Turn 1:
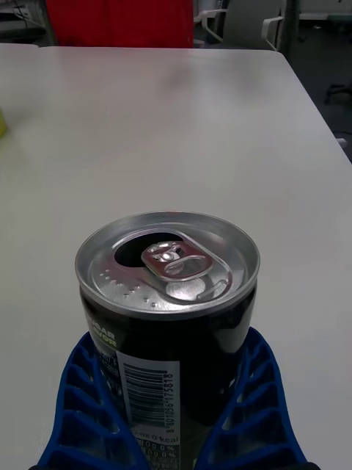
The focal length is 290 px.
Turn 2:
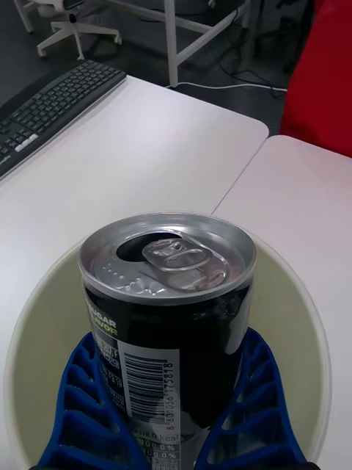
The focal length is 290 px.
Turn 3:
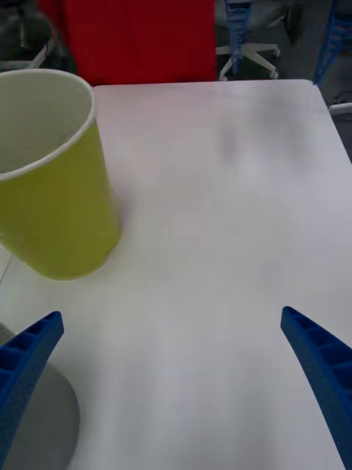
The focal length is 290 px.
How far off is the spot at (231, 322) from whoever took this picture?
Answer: Around 38.8 centimeters.
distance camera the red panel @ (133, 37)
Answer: Around 70.9 centimeters.
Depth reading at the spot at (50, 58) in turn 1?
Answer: Around 63.9 centimeters.
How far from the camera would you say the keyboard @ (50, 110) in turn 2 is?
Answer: Around 64.8 centimeters.
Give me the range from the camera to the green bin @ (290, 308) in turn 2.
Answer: Around 21.5 centimeters.
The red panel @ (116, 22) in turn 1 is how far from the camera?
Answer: Around 69.8 centimeters.
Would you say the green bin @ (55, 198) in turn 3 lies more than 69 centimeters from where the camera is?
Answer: No.
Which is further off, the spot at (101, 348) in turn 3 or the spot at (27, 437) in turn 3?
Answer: The spot at (101, 348) in turn 3.
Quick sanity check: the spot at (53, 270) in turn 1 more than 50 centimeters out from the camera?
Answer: No.
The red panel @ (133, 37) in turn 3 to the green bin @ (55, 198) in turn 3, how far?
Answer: Around 60.9 centimeters.
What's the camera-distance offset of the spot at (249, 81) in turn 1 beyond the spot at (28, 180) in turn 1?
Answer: Around 22.0 centimeters.
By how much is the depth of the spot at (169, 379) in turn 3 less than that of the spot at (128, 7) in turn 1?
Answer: 32.7 centimeters.
